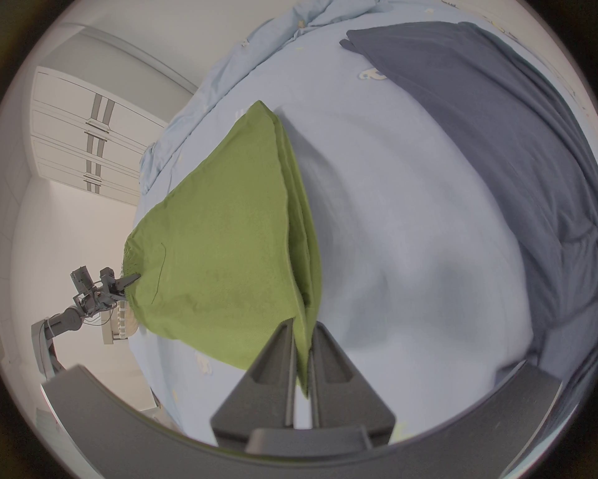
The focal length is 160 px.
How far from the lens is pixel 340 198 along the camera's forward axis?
116 mm

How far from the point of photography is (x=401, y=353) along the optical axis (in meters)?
0.07

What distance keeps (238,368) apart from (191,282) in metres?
0.12

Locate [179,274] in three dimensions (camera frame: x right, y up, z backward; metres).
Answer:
(-0.170, -0.049, -0.197)

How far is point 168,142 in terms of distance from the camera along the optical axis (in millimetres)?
489

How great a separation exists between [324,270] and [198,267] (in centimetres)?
15.0

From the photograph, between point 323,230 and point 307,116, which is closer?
point 323,230

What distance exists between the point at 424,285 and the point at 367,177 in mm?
82

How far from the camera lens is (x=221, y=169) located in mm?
180

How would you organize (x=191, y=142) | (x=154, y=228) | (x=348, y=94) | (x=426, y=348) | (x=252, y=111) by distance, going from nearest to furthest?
(x=426, y=348) → (x=348, y=94) → (x=252, y=111) → (x=154, y=228) → (x=191, y=142)

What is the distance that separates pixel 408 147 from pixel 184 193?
0.980 feet

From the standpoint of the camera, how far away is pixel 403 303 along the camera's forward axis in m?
0.08

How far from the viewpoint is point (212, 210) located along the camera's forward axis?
0.568 ft

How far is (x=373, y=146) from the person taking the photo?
10.9cm

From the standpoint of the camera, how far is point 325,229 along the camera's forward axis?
0.386 feet

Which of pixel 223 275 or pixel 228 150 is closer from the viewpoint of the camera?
pixel 223 275

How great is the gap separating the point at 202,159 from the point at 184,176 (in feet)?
0.28

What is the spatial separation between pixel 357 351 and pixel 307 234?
85mm

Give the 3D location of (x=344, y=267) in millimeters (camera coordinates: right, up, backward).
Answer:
(31, -18, -105)

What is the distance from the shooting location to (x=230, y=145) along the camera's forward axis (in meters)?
0.18

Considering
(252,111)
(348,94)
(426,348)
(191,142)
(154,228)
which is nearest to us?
(426,348)

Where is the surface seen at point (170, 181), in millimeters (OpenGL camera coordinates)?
(-375, 172, -382)
